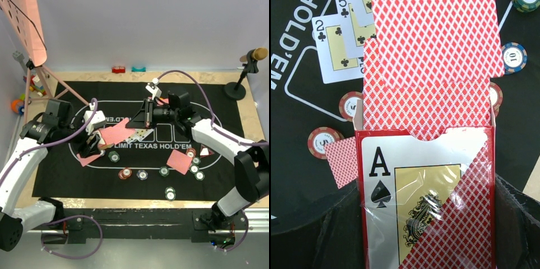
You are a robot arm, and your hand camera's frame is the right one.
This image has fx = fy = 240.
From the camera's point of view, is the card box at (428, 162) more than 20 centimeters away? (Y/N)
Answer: N.
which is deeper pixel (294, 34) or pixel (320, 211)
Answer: Pixel (294, 34), by depth.
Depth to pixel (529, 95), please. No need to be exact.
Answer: It's roughly 31 centimeters from the lens.
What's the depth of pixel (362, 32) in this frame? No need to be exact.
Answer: Roughly 33 centimeters from the viewpoint.
